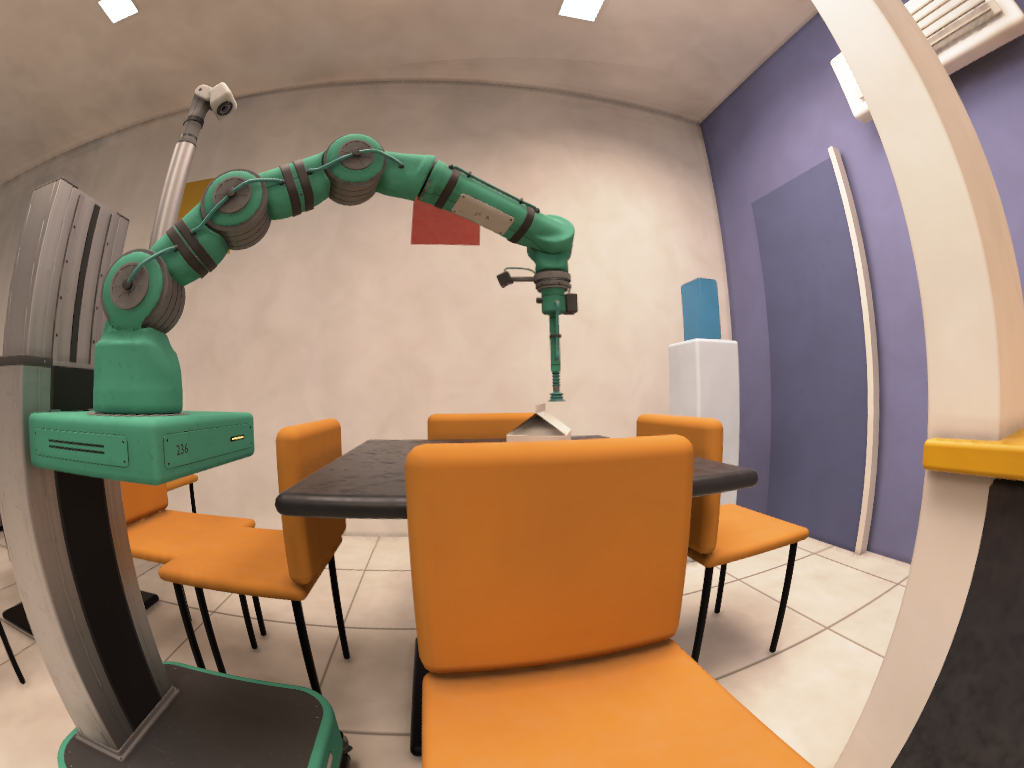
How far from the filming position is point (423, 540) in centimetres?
52.0

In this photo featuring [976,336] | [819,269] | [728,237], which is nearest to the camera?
[976,336]

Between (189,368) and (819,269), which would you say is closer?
(819,269)

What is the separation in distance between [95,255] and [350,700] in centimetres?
129.2

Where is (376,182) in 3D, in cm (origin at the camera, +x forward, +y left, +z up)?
(59.3, 21.9, 32.5)

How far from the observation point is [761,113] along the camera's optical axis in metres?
2.268

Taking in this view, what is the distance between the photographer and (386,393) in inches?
99.92

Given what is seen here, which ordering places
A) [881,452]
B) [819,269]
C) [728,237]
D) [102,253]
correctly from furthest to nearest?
[728,237]
[819,269]
[881,452]
[102,253]

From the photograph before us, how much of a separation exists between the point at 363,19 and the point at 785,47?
2.946 metres

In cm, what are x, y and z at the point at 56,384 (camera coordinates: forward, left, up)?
(36.7, 71.4, -0.1)

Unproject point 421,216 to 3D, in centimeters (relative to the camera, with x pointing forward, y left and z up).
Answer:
(260.7, 61.1, 113.0)

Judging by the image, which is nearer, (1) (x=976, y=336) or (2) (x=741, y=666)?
(1) (x=976, y=336)

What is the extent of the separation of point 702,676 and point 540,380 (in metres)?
2.285

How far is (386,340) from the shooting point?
8.358 ft

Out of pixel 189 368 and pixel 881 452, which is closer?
pixel 881 452

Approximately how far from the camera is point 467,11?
6.334ft

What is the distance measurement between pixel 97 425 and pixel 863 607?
7.571 ft

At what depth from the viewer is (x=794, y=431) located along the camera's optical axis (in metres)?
2.233

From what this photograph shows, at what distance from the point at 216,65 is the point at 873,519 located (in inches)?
208.68

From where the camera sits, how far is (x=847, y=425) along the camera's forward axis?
1.801 metres

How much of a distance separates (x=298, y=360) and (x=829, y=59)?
4.006m

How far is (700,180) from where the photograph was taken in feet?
9.890

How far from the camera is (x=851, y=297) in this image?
174.5 cm
